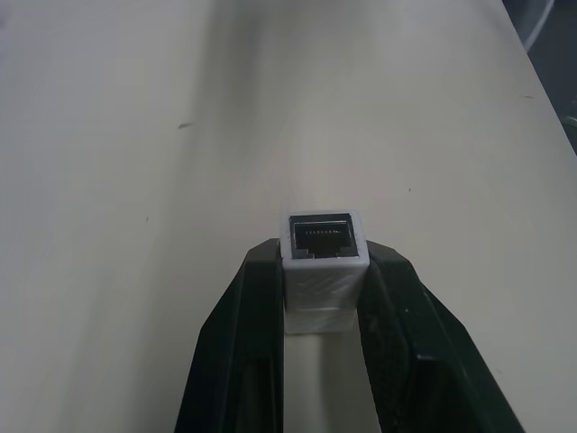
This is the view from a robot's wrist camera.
Query: Estimate depth: the white coupler located at [323, 262].
Result: 79mm
Query: closest to cam between the surface at [299, 402] and the surface at [195, 38]?
Result: The surface at [299, 402]
Query: Can you see whether the surface at [189, 225] or the surface at [236, 63] is farther from the camera?
Result: The surface at [236, 63]
